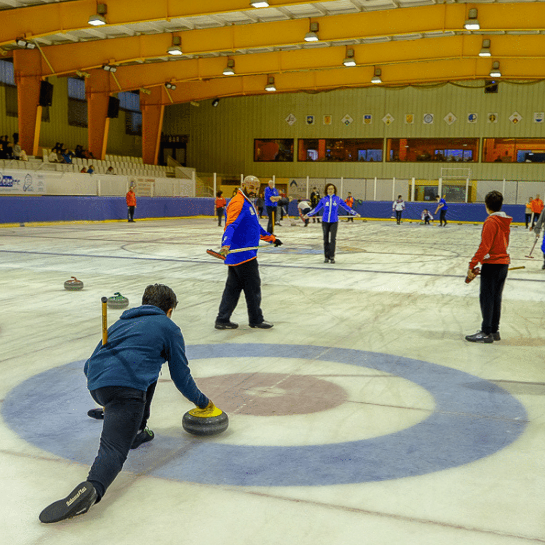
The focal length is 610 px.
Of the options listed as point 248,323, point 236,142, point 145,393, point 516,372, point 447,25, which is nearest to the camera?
point 145,393

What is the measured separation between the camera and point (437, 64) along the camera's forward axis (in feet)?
98.5

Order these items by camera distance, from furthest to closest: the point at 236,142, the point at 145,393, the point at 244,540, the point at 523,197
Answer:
1. the point at 236,142
2. the point at 523,197
3. the point at 145,393
4. the point at 244,540

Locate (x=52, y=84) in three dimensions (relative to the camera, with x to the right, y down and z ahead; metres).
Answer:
(-13.76, -11.80, 38.47)

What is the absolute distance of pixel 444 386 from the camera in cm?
515

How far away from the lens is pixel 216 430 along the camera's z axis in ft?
13.0

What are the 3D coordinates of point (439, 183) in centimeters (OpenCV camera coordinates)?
(1077, -572, 3966)

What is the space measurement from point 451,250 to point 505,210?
21.0 m

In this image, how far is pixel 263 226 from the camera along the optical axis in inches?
1141

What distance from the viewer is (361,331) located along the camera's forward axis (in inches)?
285

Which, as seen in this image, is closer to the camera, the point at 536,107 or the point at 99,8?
the point at 99,8

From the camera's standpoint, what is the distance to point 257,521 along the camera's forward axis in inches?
115

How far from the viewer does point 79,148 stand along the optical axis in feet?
118

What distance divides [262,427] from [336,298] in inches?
215

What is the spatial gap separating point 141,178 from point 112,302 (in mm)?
27323

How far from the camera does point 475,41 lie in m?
25.8

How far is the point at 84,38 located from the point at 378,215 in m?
20.4

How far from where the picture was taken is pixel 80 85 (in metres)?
41.0

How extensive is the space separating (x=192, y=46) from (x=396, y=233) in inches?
479

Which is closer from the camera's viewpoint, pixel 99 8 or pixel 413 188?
pixel 99 8

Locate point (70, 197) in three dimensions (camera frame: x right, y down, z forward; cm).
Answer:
(-919, -344, 2800)

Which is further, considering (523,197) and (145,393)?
(523,197)

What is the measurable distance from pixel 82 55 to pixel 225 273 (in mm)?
22190
